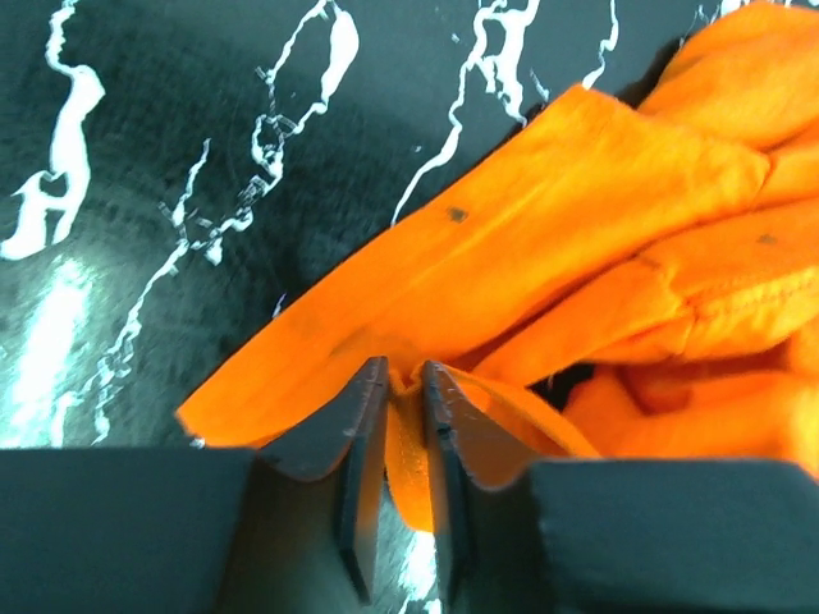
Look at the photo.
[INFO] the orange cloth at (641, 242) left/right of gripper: right
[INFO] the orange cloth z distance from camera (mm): 156
